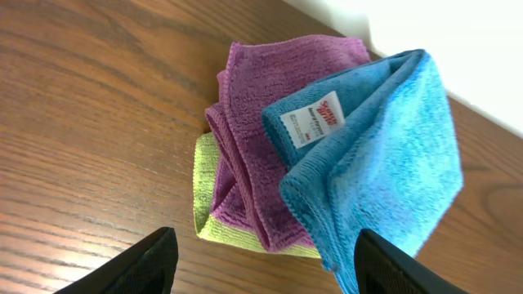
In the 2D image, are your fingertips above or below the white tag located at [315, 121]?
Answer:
In the 2D image, the fingertips are below the white tag located at [315, 121].
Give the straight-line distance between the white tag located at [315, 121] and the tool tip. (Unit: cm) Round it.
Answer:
Estimated at 9 cm.
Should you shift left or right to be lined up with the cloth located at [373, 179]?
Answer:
Right for the cloth located at [373, 179].
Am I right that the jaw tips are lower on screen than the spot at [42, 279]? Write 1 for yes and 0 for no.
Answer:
0.
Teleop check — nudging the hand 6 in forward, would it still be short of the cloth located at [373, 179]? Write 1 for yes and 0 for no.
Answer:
0
